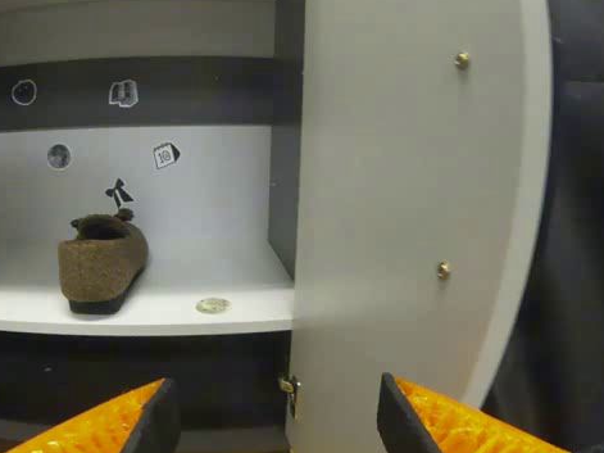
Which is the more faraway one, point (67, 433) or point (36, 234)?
point (36, 234)
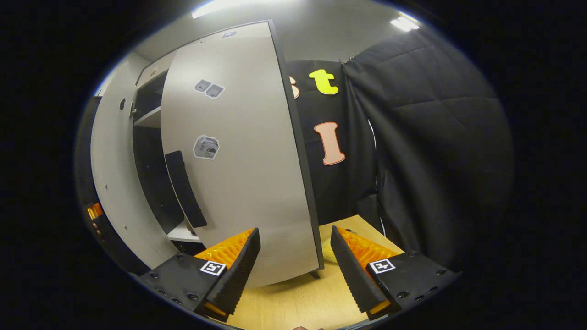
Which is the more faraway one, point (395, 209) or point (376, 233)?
point (395, 209)
